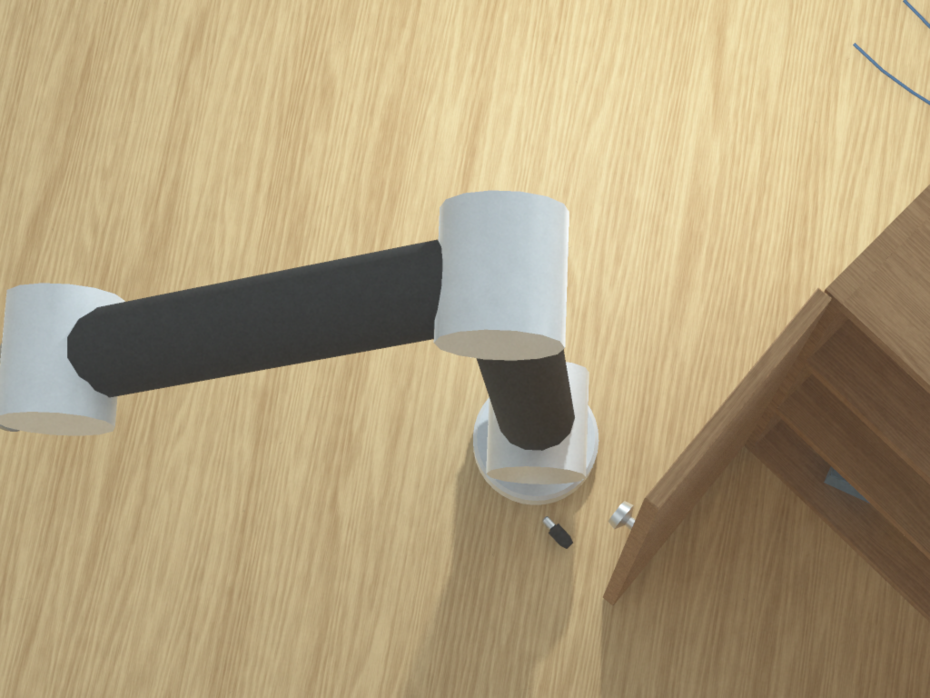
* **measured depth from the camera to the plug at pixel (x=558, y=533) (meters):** 2.3
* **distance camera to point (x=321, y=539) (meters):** 2.4
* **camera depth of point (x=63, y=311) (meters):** 1.9
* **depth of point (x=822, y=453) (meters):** 2.2
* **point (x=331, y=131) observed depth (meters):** 2.5
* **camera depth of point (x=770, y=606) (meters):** 2.3
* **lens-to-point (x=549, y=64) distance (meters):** 2.5
